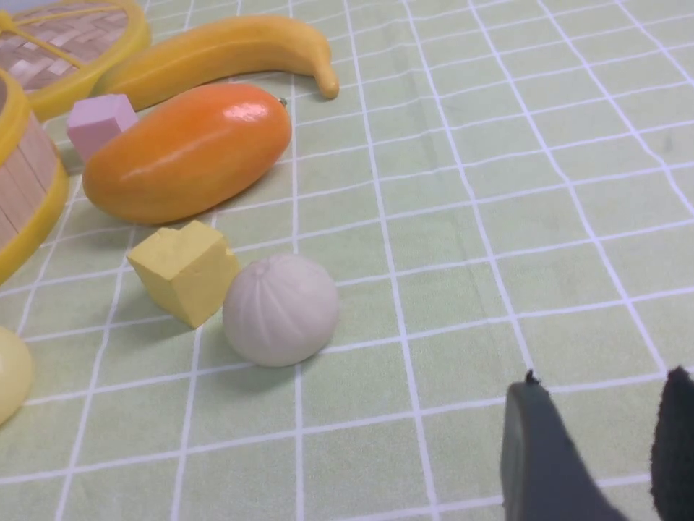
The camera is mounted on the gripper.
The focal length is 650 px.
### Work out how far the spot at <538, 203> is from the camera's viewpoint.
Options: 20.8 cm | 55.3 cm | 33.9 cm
33.9 cm

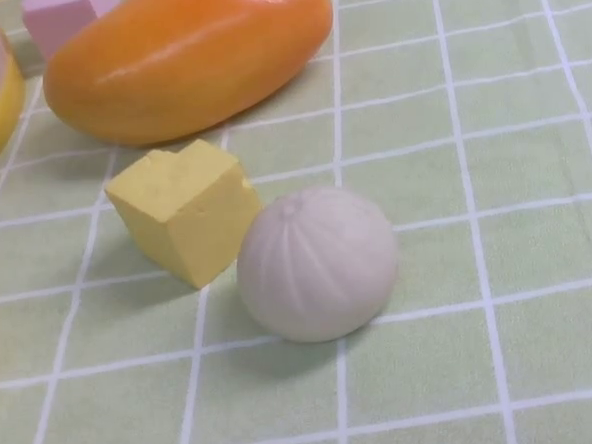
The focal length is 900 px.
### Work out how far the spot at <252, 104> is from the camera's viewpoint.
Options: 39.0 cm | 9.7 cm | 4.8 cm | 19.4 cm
39.0 cm

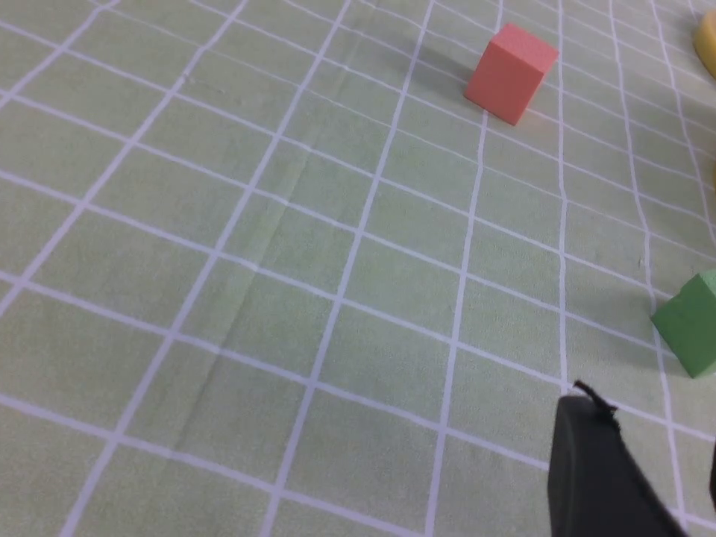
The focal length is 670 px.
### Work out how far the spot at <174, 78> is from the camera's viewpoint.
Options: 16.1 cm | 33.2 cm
33.2 cm

